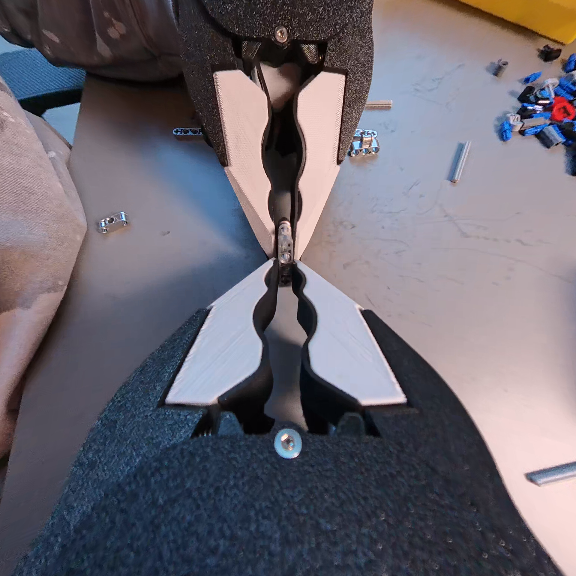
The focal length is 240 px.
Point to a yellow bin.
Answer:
[529, 18]

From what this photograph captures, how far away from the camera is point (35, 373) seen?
159 mm

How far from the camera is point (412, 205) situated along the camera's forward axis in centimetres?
18.2

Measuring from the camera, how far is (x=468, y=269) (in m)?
0.165

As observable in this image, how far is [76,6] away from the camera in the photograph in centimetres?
18.0

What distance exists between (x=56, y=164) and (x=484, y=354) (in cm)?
33.4

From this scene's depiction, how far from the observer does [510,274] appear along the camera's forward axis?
162 mm

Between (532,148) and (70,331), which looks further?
(532,148)

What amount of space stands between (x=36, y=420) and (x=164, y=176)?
0.626 ft

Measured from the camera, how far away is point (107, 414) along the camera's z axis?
6.4 centimetres

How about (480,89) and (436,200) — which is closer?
(436,200)

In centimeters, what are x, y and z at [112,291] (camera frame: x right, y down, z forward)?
(-12.6, 0.3, 17.4)

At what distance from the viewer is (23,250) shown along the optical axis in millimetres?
149

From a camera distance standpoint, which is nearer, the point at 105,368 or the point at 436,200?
the point at 105,368

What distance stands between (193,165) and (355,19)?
14.6 centimetres

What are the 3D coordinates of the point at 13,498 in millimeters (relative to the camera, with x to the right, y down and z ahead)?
(-157, 120, 138)

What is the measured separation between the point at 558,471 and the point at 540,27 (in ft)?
1.179

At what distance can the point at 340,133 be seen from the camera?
0.428 feet
